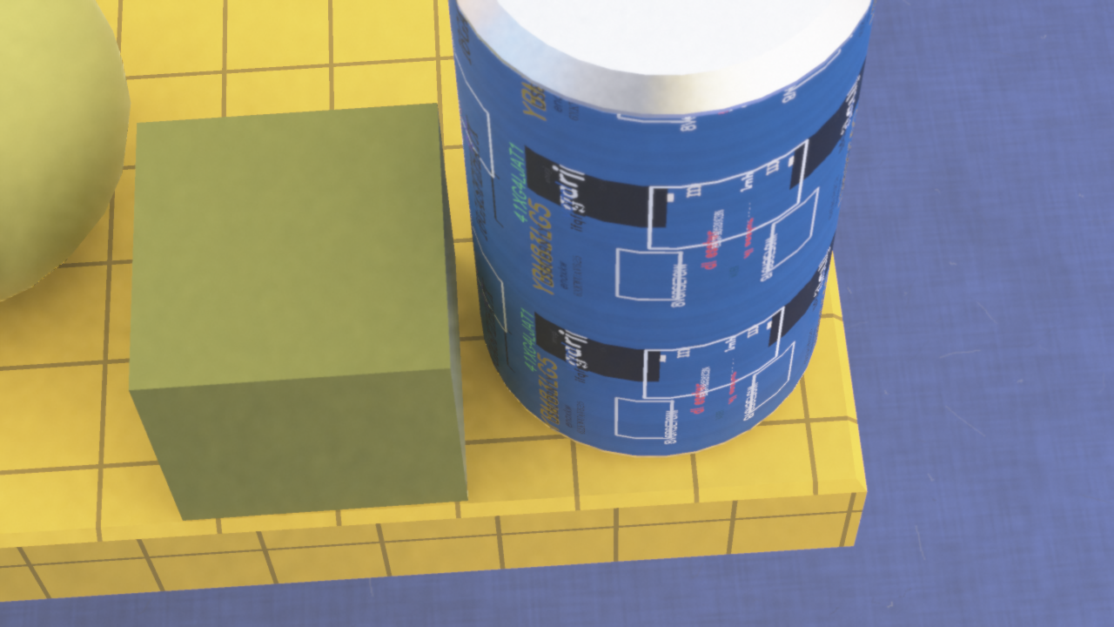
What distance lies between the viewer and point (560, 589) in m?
1.100

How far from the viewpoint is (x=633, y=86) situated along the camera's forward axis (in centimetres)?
31.4

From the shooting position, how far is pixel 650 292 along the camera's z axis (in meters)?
0.360

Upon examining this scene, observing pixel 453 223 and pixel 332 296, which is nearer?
pixel 332 296

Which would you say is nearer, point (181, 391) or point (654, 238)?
point (654, 238)

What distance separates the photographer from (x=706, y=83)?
314 millimetres

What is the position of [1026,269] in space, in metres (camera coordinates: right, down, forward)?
(0.252, -0.024, 1.184)

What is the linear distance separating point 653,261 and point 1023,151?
90.6 cm

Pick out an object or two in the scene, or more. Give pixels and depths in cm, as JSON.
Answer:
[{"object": "cube", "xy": [298, 312], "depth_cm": 37.4}]

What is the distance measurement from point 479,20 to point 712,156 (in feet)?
0.130

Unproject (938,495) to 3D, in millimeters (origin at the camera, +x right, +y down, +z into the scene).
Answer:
(194, 92, 1121)

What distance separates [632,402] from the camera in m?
0.395

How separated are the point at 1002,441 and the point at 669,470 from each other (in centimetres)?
74.7

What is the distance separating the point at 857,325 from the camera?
1.169m

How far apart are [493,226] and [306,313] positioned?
35mm

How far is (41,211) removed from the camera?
39.8 cm

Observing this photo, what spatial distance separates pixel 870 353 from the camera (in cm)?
116.1

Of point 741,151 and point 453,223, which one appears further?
point 453,223
